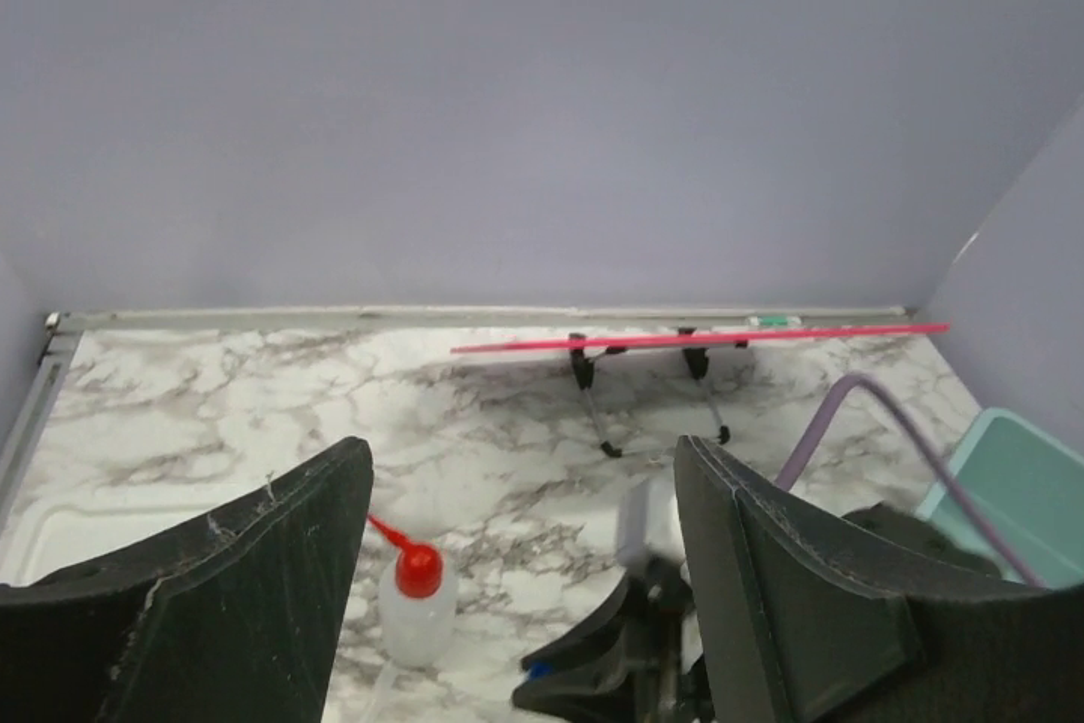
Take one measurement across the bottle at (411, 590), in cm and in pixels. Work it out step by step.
Real span ≈ 5.7 cm
Edge pixels: (379, 593), (457, 586)
Apparent span = sqrt((457 - 379)^2 + (593 - 586)^2) = 78 px
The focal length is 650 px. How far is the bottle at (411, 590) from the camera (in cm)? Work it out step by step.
Distance from the camera = focal length * real span / apparent span = 650 * 5.7 / 78 = 47.5 cm
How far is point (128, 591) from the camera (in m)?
0.064
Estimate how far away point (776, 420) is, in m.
0.793
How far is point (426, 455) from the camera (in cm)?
67.5
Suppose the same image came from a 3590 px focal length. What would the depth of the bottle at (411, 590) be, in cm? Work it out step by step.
Distance from the camera = focal length * real span / apparent span = 3590 * 5.7 / 78 = 262.3 cm
